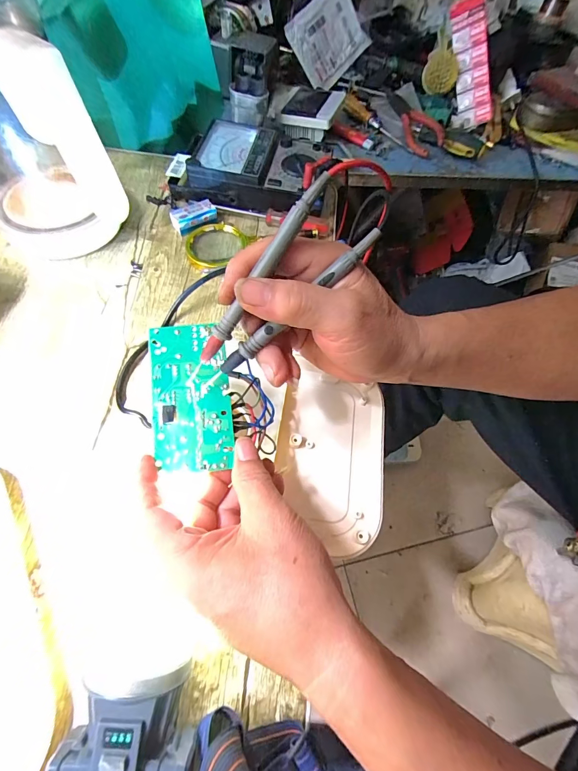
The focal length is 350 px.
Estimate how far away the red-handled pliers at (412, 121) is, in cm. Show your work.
Edge pixels: (387, 97), (444, 138)
Actual span across the view: about 11.8 cm
Span in pixels = sqrt((444 - 387)^2 + (138 - 97)^2) = 70 px
Depth = focal length * actual span / span in pixels = 350 * 11.8 / 70 = 59.0 cm
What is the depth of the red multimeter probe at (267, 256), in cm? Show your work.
Edge pixels: (326, 171), (204, 360)
Actual span across the view: about 13.2 cm
Span in pixels = sqrt((326 - 204)^2 + (360 - 171)^2) = 225 px
Depth = focal length * actual span / span in pixels = 350 * 13.2 / 225 = 20.5 cm
